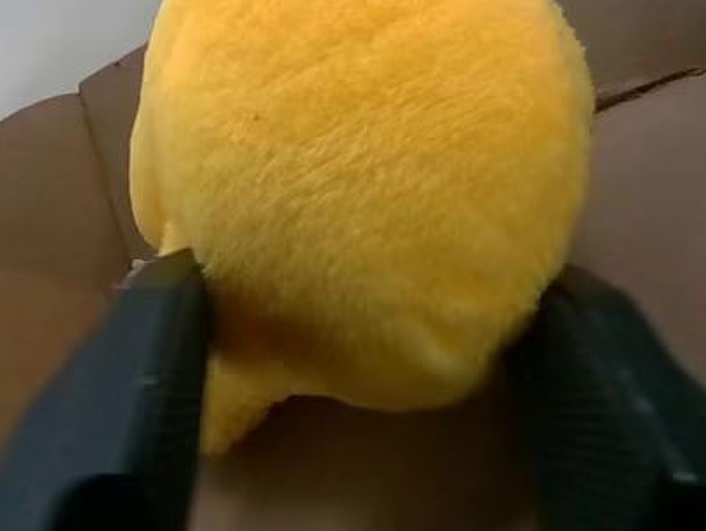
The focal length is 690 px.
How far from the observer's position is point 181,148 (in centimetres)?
8.4

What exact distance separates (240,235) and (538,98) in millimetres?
37

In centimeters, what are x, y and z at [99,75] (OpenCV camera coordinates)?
(-7.3, -5.5, 19.0)

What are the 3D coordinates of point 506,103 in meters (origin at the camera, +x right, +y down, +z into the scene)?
(0.017, -0.018, 0.076)

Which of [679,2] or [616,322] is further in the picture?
[679,2]

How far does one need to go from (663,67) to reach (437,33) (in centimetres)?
6.6

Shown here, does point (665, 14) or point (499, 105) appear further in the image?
point (665, 14)

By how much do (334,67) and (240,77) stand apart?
12 millimetres

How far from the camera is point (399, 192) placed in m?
0.07

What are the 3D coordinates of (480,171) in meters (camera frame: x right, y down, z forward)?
(0.013, -0.010, 0.073)

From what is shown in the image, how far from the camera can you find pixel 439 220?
7.2 centimetres

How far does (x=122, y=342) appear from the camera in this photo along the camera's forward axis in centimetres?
7.0

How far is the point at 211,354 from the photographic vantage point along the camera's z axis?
0.09 meters

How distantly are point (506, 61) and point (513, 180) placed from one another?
0.045 ft

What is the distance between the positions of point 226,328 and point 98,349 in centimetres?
2.1

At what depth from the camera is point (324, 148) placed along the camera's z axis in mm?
75

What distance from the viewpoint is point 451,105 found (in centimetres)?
7.4

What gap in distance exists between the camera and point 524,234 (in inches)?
3.03

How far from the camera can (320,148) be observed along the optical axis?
7.5cm

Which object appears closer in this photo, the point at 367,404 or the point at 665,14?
the point at 367,404

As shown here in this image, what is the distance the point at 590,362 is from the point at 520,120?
2.7 centimetres
